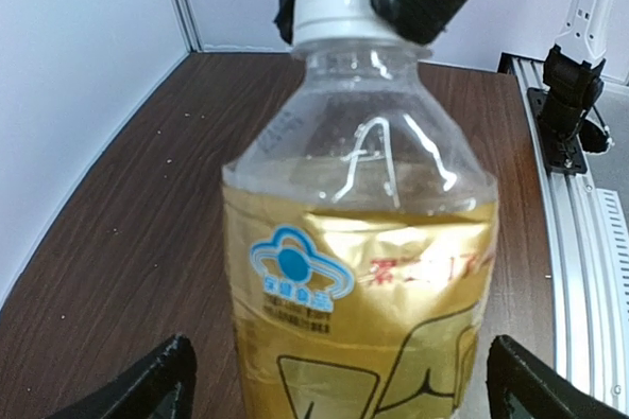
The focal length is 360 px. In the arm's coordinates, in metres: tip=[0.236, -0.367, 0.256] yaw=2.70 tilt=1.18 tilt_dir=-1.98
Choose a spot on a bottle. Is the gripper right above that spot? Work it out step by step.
Bottle: at (362, 201)
Going straight down, the gripper lands at: (341, 360)
Gap right in the image ≈ 0.008 m
Gap up in the image ≈ 0.011 m
Image right, in the arm's axes = (cos(yaw), sin(yaw)) = (cos(2.70), sin(2.70)) = (-0.904, 0.427)
Image up, in the arm's axes = (-sin(yaw), cos(yaw)) = (-0.427, -0.904)
Move = gap right × image right + gap up × image up = 0.008 × (-0.904, 0.427) + 0.011 × (-0.427, -0.904) = (-0.012, -0.007) m
New position = tip + move = (0.236, -0.367) + (-0.012, -0.007) = (0.224, -0.374) m
Distance to move = √((-0.012)² + (-0.007)²) = 0.014 m
Lined up (within 0.02 m)? 0.014 < 0.02, so yes
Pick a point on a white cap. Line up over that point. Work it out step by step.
White cap: at (334, 10)
Going straight down, the gripper lands at: (341, 360)
Gap right in the image ≈ 0.005 m
Gap up in the image ≈ 0.040 m
Image right, in the arm's axes = (cos(yaw), sin(yaw)) = (cos(2.70), sin(2.70)) = (-0.904, 0.427)
Image up, in the arm's axes = (-sin(yaw), cos(yaw)) = (-0.427, -0.904)
Move = gap right × image right + gap up × image up = 0.005 × (-0.904, 0.427) + 0.040 × (-0.427, -0.904) = (-0.022, -0.034) m
New position = tip + move = (0.236, -0.367) + (-0.022, -0.034) = (0.214, -0.401) m
Distance to move = √((-0.022)² + (-0.034)²) = 0.040 m
Lined up to begin with (within 0.02 m)? 0.040 ≥ 0.02, so no
